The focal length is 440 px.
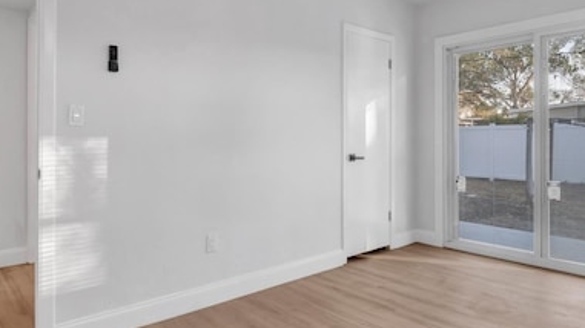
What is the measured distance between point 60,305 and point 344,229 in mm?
2188

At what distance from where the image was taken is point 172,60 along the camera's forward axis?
2.82 meters

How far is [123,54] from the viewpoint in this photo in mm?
2631

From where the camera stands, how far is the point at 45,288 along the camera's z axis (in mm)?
2469

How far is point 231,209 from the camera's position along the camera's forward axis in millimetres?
3164

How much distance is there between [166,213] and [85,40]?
3.63 ft

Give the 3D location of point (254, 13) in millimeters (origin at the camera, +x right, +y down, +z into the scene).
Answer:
(-271, -1111, 3205)

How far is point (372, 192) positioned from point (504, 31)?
6.27ft

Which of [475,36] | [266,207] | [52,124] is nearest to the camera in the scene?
[52,124]

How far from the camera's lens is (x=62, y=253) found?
8.21 ft

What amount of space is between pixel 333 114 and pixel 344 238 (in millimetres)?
1095

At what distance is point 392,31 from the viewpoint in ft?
14.1

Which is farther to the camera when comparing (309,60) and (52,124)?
(309,60)

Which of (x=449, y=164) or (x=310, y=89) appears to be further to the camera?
(x=449, y=164)

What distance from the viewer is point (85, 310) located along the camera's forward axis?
102 inches

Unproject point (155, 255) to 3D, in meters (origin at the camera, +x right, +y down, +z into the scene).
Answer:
(-0.82, 0.55, 2.83)

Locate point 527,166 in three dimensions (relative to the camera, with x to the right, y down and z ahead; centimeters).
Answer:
(211, 2, 379)

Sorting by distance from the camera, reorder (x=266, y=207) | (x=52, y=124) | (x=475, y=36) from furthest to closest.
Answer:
(x=475, y=36)
(x=266, y=207)
(x=52, y=124)

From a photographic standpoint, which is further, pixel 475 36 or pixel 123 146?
pixel 475 36

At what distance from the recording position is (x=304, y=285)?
341 cm

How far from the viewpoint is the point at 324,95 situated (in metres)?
3.71

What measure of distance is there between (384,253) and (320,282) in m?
1.03

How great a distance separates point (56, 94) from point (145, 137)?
0.52 meters
